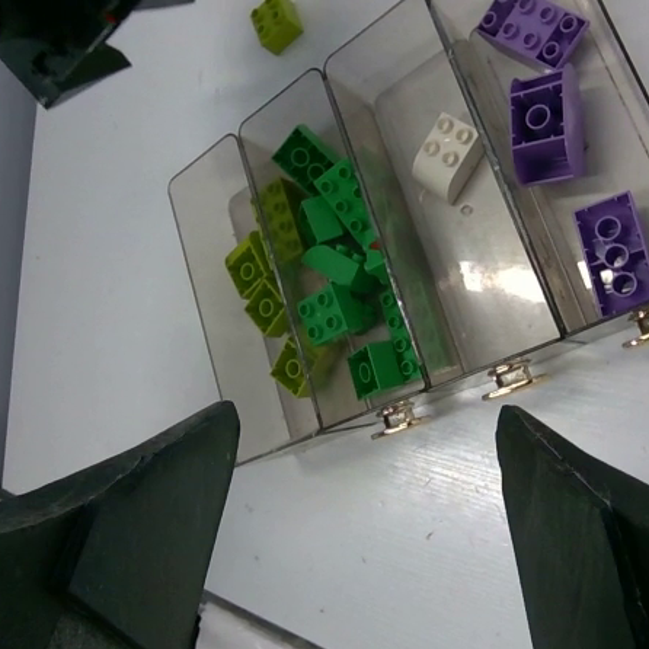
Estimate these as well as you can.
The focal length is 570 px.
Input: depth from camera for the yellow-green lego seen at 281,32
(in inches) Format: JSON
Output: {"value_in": 17.5}
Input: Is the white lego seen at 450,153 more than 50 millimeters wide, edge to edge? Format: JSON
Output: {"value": false}
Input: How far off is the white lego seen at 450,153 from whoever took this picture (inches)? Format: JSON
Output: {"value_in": 14.1}
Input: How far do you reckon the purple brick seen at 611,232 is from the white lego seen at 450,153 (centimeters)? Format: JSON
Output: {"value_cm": 11.1}
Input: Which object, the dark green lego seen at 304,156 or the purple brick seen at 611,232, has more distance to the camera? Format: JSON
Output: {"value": "dark green lego"}
